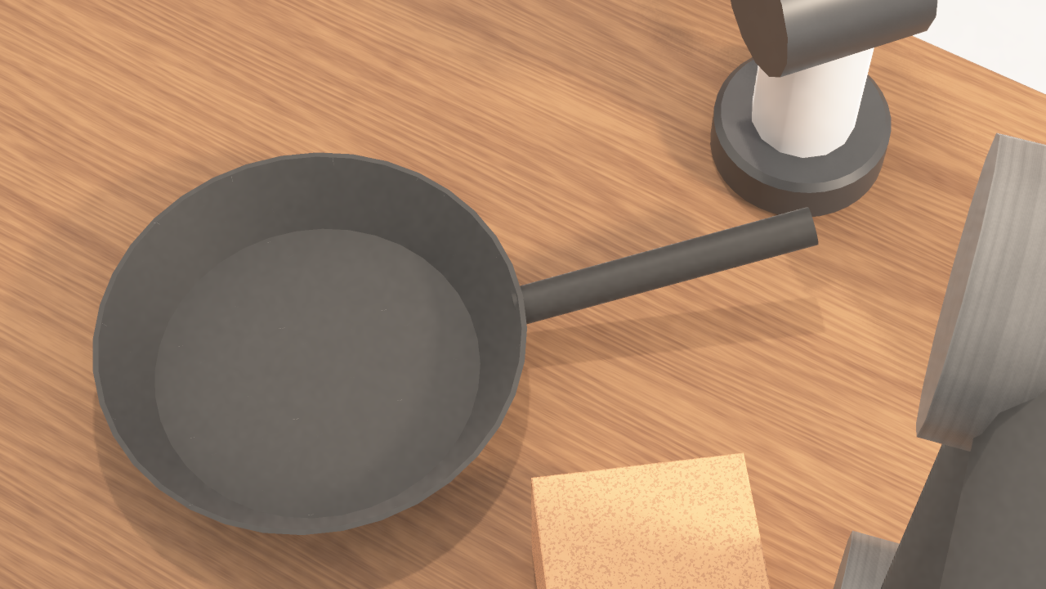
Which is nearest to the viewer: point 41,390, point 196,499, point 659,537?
point 659,537

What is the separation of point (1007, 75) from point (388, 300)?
1.02 meters

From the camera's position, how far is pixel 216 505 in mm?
1034

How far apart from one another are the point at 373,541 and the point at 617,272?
0.656 feet

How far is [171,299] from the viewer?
1116 millimetres

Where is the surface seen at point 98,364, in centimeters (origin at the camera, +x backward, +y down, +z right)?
(-105.6, 3.8, -23.3)

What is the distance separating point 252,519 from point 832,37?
39.9cm

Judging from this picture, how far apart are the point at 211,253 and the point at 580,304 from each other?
0.22 meters

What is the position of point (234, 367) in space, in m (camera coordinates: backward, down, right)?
(-1.100, 0.042, -0.165)

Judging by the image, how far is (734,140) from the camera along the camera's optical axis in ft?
3.73

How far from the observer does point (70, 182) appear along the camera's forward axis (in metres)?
1.17

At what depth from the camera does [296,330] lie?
1.11m

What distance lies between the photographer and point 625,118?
1.19 metres

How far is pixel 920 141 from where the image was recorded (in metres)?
1.18

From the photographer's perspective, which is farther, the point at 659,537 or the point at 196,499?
the point at 196,499

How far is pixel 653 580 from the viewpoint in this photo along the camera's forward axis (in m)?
0.94

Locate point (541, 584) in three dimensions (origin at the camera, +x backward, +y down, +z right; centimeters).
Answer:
(-98.1, 14.8, 0.9)

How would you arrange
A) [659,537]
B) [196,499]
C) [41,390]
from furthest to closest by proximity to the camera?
[41,390], [196,499], [659,537]

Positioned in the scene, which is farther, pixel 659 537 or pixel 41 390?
pixel 41 390

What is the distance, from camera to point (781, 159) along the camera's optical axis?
1.13 m

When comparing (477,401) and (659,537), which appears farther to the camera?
(477,401)

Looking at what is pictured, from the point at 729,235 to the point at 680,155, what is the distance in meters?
0.12

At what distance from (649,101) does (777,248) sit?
172 millimetres
